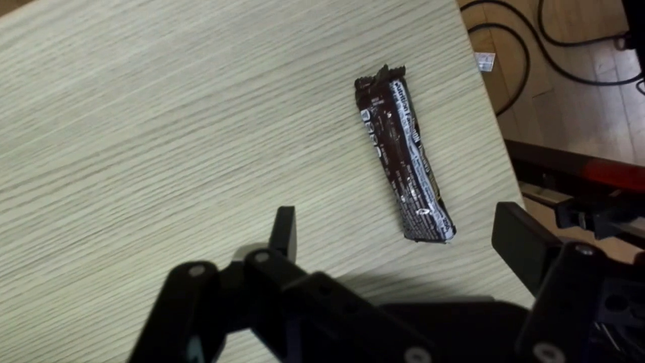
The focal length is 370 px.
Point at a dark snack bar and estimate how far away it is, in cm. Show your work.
Position in the image: (384, 102)
Edge pixels: (376, 73), (429, 241)
Apparent size = √((429 - 376)² + (241 - 73)²) = 176 px
Physical size ≈ 11.6 cm
Distance = focal length × physical size / apparent size = 370 × 11.6 / 176 = 24.4 cm
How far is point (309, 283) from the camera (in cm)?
9.5
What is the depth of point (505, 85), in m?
1.029
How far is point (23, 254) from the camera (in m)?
0.261
